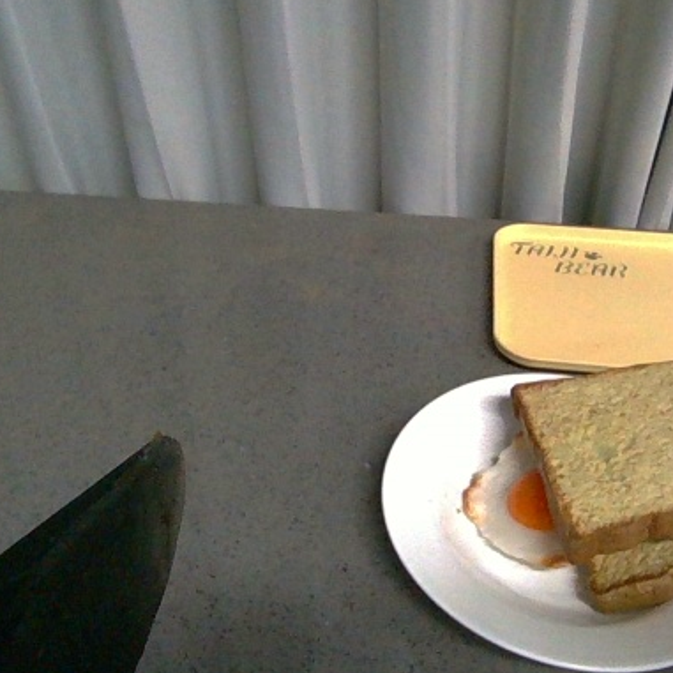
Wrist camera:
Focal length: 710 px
> Is the plate at (435,562) at a distance of less than 600mm from the tips of the gripper fingers?
Yes
> Left or right: which way must the jaws travel to line up with the fried egg at (514,500)?
Right
> Up or down in the image to point at the fried egg at (514,500)?
Down
> How far does the arm still need to advance before the fingertips are even with the fried egg at (514,500)? Roughly is fine.
208mm
